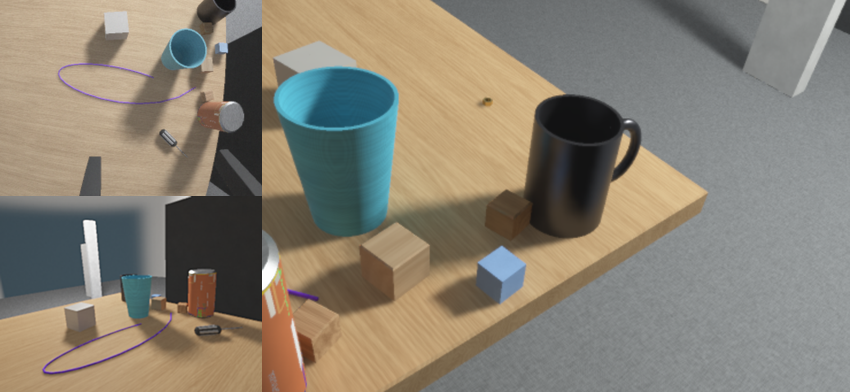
How far back from the lens is point (39, 43)? Give it in centimetres.
49.0 cm
How far off is the cup at (184, 50) from whoever took this picture? Give it in centimetres.
50.9 cm
Distance from the can at (221, 116) to point (103, 177)? Give it in centimetres.
31.1 cm
